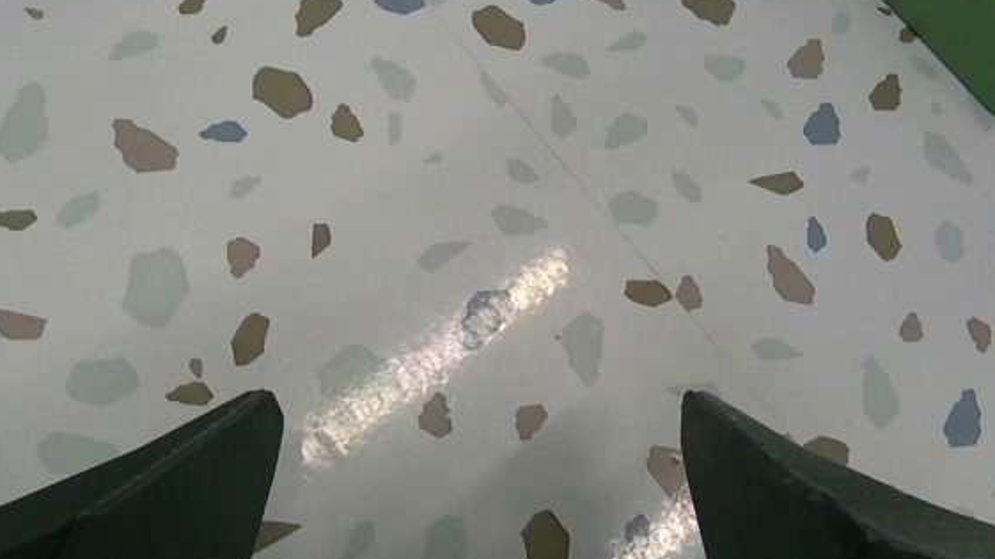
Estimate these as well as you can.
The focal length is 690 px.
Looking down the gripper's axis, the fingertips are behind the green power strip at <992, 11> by 5.5 inches.
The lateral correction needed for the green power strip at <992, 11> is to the right.
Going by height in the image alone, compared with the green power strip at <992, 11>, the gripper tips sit lower.
